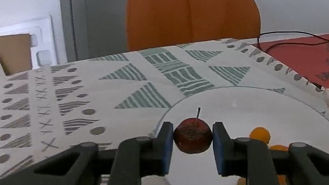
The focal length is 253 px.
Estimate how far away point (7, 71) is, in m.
1.295
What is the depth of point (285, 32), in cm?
73.3
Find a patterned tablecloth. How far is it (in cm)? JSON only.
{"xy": [77, 92], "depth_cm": 35.6}
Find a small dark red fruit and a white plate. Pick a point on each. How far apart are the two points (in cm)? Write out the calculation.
Small dark red fruit: at (191, 139), depth ~ 12.9 cm
White plate: at (299, 110), depth ~ 30.3 cm
Offset across the image ~ 13.7 cm
Depth offset = 30.3 - 12.9 = 17.4 cm
Straight-line distance = sqrt(offset across the image**2 + depth offset**2) = sqrt(13.7**2 + 17.4**2) = 22.1 cm
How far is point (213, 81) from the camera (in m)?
0.416
